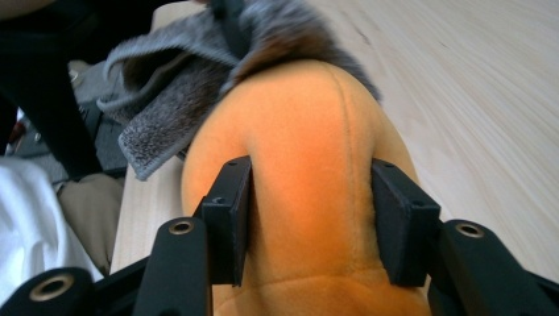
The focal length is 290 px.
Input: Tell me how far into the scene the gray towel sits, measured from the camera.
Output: 0.162 meters
